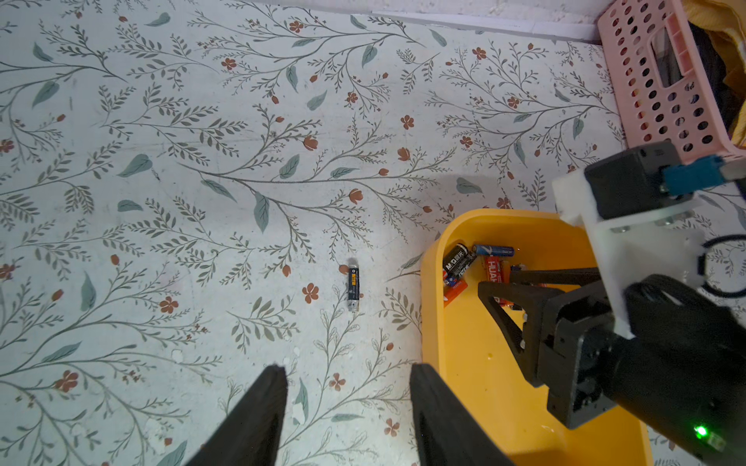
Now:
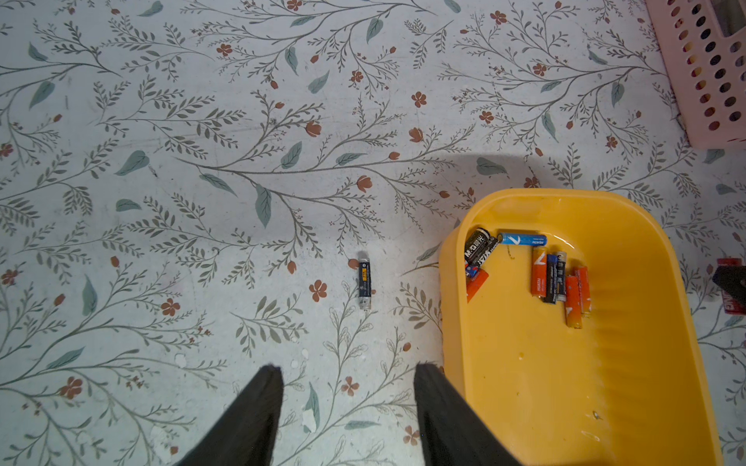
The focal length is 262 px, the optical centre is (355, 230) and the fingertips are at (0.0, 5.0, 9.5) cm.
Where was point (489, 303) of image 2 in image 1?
[464, 309]
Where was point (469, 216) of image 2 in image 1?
[448, 230]
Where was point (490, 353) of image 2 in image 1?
[464, 353]
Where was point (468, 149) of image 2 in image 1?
[449, 170]
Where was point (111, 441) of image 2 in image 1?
[105, 433]
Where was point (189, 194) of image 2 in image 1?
[191, 198]
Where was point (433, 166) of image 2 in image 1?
[418, 183]
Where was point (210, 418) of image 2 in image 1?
[205, 411]
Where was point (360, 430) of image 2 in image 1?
[345, 422]
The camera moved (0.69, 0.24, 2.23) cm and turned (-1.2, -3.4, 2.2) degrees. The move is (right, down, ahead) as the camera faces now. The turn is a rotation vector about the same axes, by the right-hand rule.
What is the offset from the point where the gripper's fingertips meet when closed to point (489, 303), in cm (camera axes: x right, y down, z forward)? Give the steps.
In image 1: (464, 309)
Lens distortion: small
With the camera's turn undone = (464, 309) rotated by (1.2, 3.4, -2.2) degrees = (485, 300)
Disparity in x = 485 - 489 = -4 px, too small to triangulate
Depth ≈ 23.2 cm
Right of the camera ≈ 11.9 cm
Down from the camera ≈ 6.1 cm
Offset = (right, down, depth) - fingertips = (11.9, 6.1, 23.2) - (0.0, 5.0, 9.5) = (11.9, 1.1, 13.7) cm
Between the fingers? no
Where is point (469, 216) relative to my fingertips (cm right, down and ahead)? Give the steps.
In image 1: (448, 230)
Lens distortion: small
With the camera's turn undone = (448, 230) rotated by (1.2, 3.4, -2.2) degrees = (466, 220)
Disparity in y = 220 - 216 = 4 px, too small to triangulate
Depth ≈ 18.3 cm
Right of the camera = (x - centre x) · depth / focal length = (469 - 355) · 18.3 / 262 = 8.0 cm
Down from the camera = (y - centre y) · depth / focal length = (216 - 230) · 18.3 / 262 = -1.0 cm
Offset = (right, down, depth) - fingertips = (8.0, -1.0, 18.3) - (0.0, 5.0, 9.5) = (8.0, -6.0, 8.8) cm
Between the fingers? no
